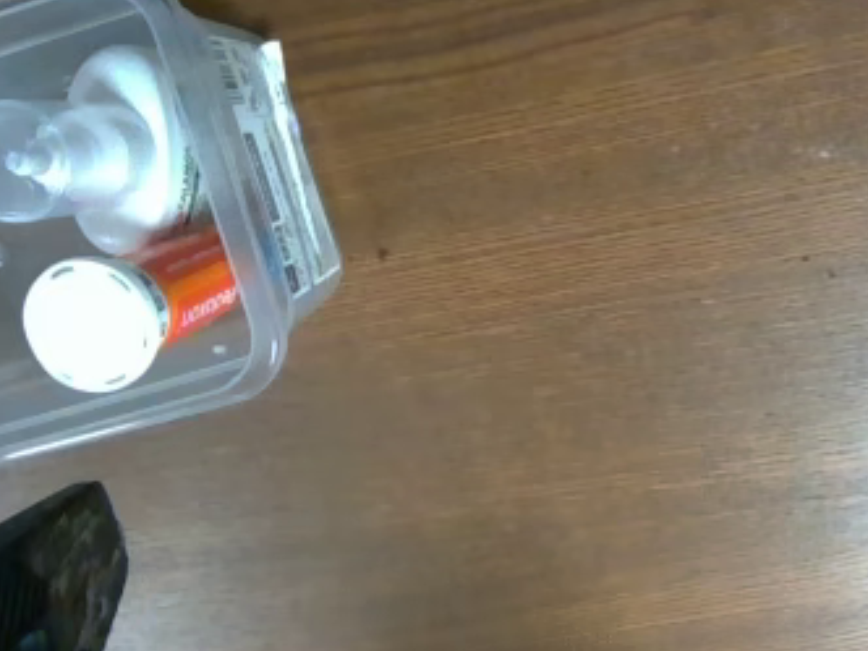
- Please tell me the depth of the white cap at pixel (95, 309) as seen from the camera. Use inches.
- Around 8 in
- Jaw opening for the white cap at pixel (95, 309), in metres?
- Around 0.03 m
